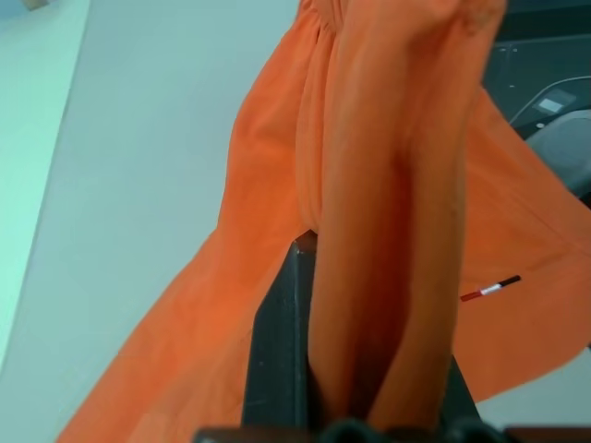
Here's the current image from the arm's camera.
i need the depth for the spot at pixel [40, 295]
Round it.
I'd estimate 0.32m.
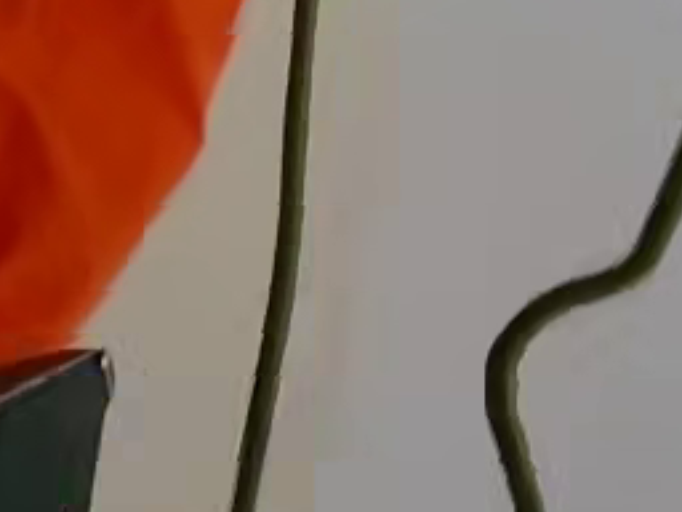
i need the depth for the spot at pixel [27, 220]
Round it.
I'd estimate 0.25m.
